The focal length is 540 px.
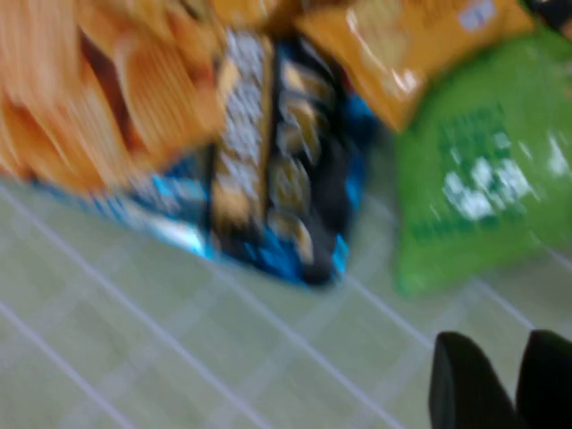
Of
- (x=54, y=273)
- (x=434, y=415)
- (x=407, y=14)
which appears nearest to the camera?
(x=434, y=415)

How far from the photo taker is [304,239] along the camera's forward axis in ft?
0.864

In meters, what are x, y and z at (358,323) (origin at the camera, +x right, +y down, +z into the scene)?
(0.036, 0.047, 0.266)

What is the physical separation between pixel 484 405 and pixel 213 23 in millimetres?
212

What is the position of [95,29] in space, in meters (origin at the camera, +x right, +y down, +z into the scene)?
(-0.080, -0.083, 0.232)

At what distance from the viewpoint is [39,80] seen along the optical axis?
23.8 cm

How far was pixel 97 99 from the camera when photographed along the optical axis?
0.777 ft

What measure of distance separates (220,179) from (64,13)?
0.314 ft

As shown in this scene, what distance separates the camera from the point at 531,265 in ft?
0.913

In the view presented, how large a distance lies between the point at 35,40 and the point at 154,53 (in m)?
0.050

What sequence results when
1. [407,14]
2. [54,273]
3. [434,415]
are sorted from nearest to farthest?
[434,415]
[407,14]
[54,273]

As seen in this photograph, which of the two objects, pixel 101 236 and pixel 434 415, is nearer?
pixel 434 415

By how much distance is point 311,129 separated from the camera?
0.255m

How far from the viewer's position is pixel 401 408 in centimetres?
25.6

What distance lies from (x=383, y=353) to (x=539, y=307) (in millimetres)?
82

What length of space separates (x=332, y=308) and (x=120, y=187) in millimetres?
119

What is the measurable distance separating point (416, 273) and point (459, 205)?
3.7 centimetres

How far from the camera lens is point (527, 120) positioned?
0.233 metres

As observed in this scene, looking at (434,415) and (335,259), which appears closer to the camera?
(434,415)

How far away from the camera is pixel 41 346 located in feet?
0.849

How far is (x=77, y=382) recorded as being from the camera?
0.254 metres

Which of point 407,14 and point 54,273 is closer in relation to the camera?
point 407,14

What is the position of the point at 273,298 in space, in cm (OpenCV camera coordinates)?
(-0.6, 3.6, 26.8)
